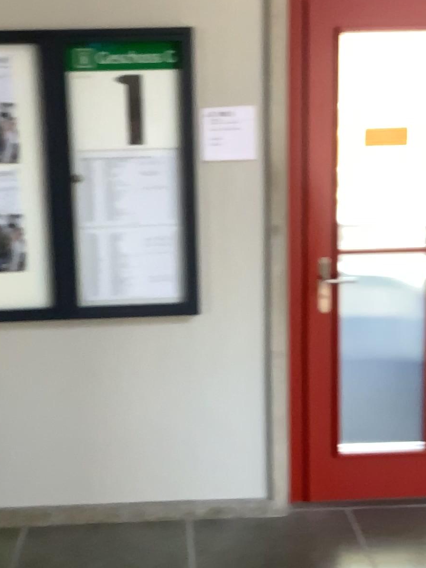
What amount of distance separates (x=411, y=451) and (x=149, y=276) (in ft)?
4.52

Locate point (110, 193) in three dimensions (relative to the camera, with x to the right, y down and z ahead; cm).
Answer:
(-41, -36, 303)

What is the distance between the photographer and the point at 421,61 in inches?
121

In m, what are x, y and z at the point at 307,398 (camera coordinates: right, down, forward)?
(0.40, 0.49, 3.34)

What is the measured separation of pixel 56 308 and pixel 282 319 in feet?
3.04

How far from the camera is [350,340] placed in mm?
3280

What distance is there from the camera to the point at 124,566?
2.94m

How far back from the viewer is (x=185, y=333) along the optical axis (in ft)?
10.4

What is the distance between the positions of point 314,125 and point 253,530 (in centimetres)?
166

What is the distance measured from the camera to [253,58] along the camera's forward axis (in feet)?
9.71

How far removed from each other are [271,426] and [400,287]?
797 millimetres

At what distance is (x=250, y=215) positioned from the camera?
10.2 feet

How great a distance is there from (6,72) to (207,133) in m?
0.81

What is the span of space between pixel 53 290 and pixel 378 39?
1.64 m

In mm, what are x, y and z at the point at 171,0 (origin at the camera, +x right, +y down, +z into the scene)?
(-159, -1082, 2894)

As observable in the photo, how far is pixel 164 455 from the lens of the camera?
10.7 feet

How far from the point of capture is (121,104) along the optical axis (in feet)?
9.71

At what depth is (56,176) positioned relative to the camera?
3.00 meters
